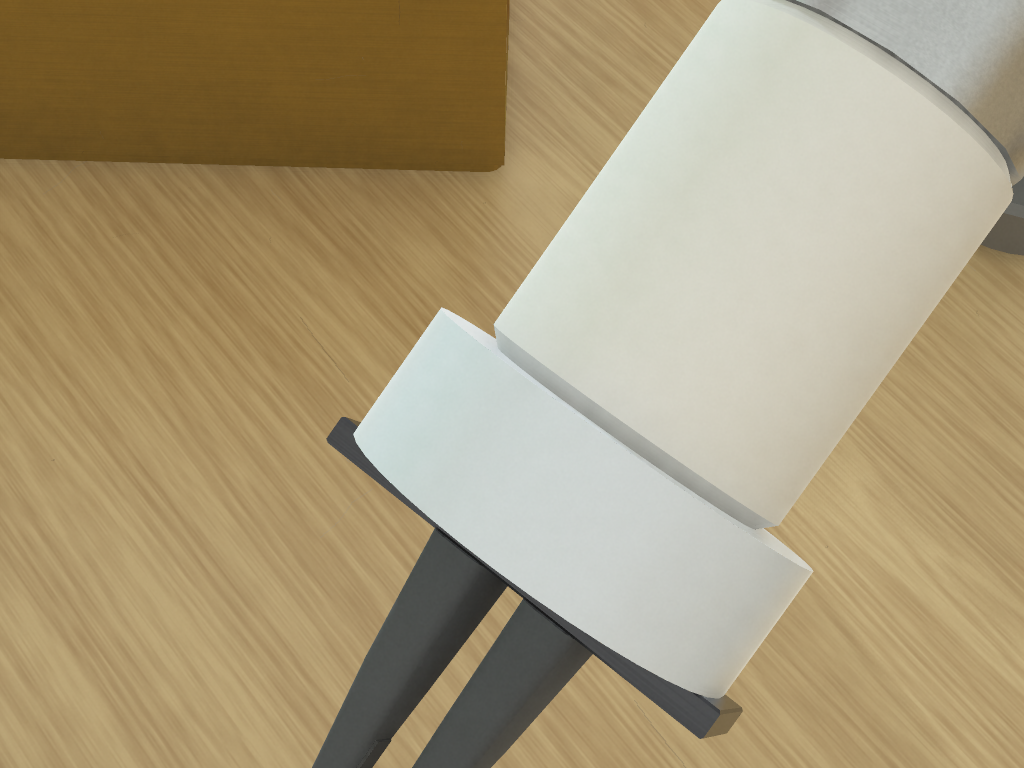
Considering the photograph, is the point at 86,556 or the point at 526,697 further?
the point at 86,556

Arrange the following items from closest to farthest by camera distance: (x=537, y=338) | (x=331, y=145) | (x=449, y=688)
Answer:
1. (x=537, y=338)
2. (x=449, y=688)
3. (x=331, y=145)

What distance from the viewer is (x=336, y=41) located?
70.4 cm

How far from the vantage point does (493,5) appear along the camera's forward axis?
67.8 centimetres

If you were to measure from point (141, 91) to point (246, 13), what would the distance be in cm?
8.4

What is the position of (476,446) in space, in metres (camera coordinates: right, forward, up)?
(-0.006, 0.256, -0.010)

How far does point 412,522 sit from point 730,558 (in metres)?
0.444

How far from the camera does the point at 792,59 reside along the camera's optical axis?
0.259 meters

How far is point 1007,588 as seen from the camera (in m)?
0.679

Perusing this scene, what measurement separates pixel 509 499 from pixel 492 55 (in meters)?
0.488

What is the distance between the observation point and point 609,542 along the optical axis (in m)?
0.250

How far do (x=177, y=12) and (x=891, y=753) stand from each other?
0.434m

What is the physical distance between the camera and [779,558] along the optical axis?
0.262m

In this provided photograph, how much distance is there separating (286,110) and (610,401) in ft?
1.729

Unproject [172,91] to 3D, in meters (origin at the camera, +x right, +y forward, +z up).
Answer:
(-0.160, 0.742, 0.137)

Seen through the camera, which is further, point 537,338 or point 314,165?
point 314,165

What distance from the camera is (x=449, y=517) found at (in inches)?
10.04

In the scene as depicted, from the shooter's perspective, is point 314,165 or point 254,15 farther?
point 314,165

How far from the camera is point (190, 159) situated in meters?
0.796

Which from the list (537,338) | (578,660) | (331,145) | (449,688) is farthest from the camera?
(331,145)

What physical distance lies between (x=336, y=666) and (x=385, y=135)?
0.266 meters

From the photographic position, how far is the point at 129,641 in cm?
65.9

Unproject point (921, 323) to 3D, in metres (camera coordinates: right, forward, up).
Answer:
(0.072, 0.278, 0.011)
